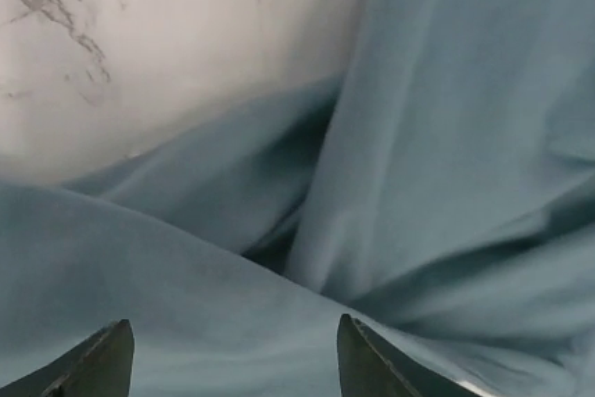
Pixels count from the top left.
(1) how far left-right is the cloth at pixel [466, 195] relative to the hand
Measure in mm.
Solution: right: 92
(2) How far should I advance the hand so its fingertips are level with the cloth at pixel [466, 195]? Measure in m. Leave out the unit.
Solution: 0.076
